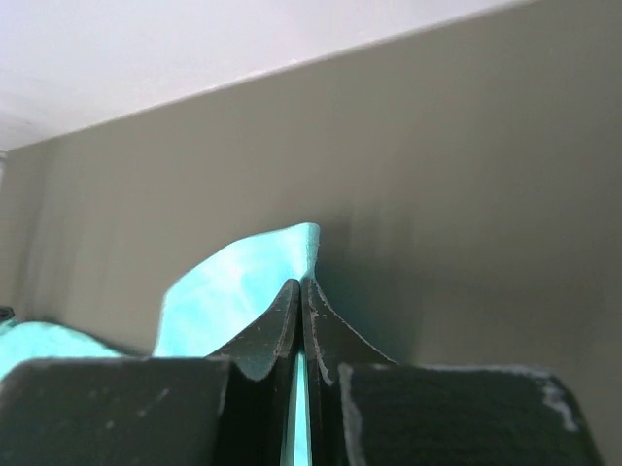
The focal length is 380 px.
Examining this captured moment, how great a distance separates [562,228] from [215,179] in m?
0.200

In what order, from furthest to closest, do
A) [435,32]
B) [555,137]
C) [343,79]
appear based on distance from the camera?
1. [343,79]
2. [435,32]
3. [555,137]

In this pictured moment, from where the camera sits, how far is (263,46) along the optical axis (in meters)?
0.222

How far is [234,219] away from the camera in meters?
0.235

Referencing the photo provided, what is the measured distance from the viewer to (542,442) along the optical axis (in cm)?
3.0

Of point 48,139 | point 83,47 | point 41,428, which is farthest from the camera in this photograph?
point 48,139

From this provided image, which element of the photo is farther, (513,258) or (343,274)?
(343,274)

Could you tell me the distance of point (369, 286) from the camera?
17.1 cm

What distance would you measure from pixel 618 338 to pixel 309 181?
143 mm

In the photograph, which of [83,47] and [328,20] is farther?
[83,47]

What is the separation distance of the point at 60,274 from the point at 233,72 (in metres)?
0.304

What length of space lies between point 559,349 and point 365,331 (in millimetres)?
73

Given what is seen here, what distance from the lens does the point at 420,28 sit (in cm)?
17.7

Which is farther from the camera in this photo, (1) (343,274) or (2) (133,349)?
(2) (133,349)

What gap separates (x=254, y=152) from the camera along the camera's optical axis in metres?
0.235

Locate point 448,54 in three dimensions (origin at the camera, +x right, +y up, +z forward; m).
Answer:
(0.060, 0.080, 0.166)

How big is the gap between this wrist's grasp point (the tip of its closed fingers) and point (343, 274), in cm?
3.7

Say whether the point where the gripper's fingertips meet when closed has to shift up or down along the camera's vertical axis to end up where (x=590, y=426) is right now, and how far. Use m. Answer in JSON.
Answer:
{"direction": "down", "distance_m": 0.038}

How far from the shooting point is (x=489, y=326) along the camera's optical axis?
0.138 m

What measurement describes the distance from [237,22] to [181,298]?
17.1 cm

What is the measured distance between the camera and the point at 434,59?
0.169 m

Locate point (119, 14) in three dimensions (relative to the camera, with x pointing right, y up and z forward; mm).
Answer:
(-110, 128, 216)

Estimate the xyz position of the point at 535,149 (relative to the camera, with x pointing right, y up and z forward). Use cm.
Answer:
(8.2, 3.2, 13.8)

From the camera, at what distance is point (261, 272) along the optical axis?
0.205 m

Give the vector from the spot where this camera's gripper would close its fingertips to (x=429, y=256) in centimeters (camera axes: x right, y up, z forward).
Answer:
(5.2, 1.2, 0.7)

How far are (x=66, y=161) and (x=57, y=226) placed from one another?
8.2 cm

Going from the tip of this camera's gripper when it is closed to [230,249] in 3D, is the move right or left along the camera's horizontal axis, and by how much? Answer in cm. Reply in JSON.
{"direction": "left", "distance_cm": 4.3}
